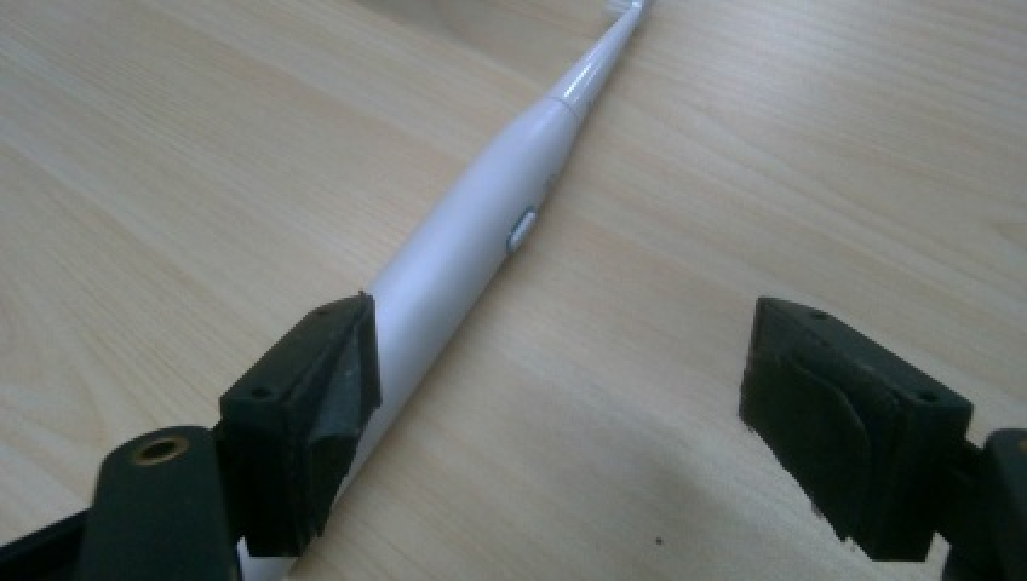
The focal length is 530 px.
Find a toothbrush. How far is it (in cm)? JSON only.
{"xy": [468, 248], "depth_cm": 14.2}
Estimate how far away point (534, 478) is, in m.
0.13
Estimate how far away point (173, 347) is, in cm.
15.4
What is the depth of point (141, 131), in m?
0.20
